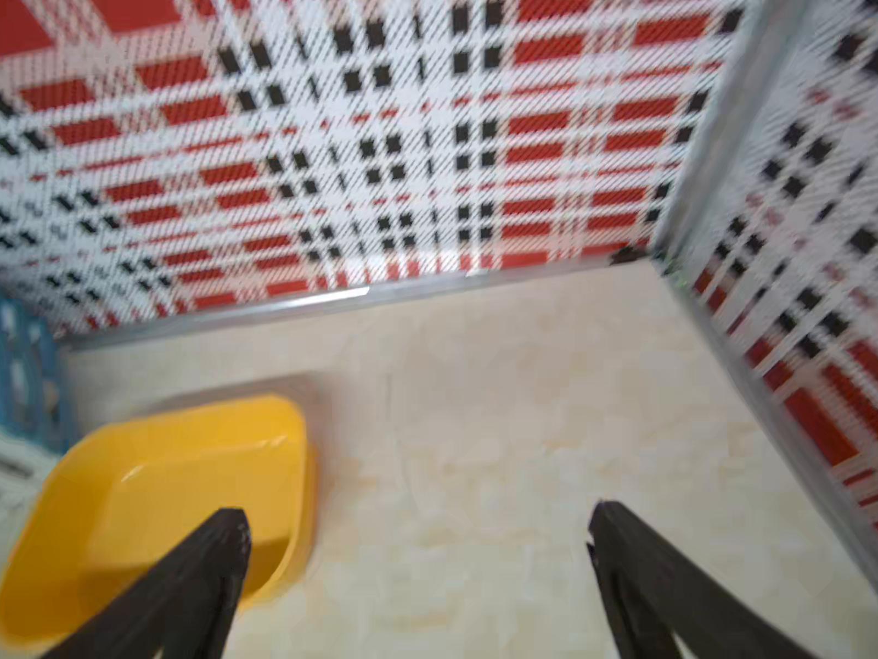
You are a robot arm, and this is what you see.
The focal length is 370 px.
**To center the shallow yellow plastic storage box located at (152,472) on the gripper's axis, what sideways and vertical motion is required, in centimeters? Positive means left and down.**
+28.3, +22.3

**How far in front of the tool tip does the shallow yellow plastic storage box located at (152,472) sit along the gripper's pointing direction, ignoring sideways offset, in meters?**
0.225

